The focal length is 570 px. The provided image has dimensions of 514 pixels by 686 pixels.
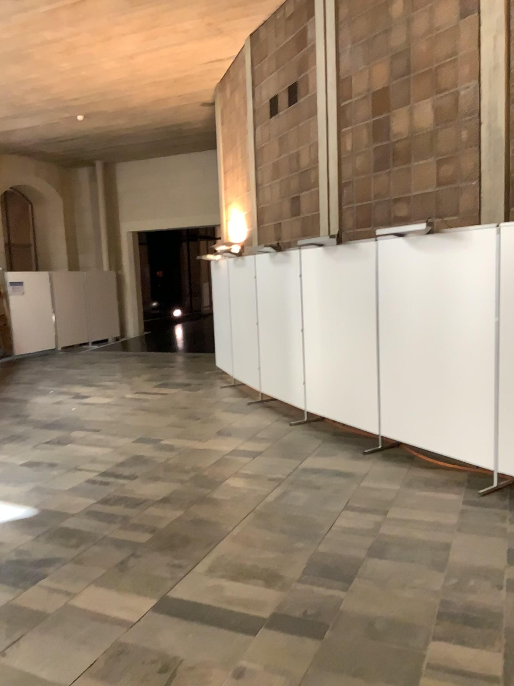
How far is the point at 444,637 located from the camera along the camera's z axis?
8.44 feet

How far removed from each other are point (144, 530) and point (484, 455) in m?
2.56

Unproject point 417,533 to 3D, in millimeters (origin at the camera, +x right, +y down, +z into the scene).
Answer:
(1013, 1238, 3572)

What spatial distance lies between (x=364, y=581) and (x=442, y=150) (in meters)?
3.52

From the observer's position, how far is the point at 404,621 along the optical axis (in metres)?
2.70

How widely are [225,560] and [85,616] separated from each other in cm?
83

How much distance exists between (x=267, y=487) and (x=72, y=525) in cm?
144

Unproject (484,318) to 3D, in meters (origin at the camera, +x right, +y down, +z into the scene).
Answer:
(1.68, -0.12, 4.20)

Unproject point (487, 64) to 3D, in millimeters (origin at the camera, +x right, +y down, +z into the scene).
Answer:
(1737, -2033, 4281)

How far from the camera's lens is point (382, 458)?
16.4 ft

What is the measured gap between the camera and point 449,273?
4477 millimetres

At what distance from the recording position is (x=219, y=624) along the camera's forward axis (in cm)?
276

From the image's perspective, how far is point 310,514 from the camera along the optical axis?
12.8 feet

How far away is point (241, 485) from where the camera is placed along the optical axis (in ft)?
14.7

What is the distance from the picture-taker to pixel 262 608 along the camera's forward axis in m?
2.87

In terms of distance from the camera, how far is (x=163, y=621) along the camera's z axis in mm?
2795

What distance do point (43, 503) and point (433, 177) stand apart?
411 cm
